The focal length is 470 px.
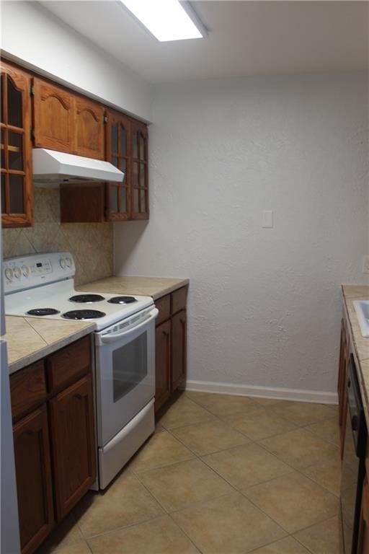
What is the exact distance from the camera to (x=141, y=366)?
103 inches

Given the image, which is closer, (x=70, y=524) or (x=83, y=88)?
(x=70, y=524)

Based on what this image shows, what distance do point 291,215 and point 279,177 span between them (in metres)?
0.27

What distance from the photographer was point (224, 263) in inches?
135

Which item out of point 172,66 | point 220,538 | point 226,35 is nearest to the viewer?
point 220,538

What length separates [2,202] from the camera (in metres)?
1.95

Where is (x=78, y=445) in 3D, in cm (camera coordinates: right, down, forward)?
(-46, 73, 204)

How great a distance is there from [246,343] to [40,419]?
78.2 inches

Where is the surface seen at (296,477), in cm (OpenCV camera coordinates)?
(58, 104, 243)

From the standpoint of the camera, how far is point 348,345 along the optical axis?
226 centimetres

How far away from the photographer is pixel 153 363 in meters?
2.79

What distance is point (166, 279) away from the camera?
11.5 feet

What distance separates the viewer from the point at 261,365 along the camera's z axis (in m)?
3.46

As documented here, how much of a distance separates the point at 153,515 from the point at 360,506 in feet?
3.42

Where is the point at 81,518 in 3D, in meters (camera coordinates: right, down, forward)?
(-0.46, 1.08, 2.10)

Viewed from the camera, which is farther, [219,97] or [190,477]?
[219,97]

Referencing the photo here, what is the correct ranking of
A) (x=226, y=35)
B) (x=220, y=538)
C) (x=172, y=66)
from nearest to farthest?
1. (x=220, y=538)
2. (x=226, y=35)
3. (x=172, y=66)

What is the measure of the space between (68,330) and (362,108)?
240 centimetres

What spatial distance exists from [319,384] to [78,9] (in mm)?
2758

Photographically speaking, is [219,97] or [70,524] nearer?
[70,524]

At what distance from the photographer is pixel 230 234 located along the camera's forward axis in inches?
134

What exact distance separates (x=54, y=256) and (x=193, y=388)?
5.12 ft

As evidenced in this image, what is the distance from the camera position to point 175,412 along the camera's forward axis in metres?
3.21
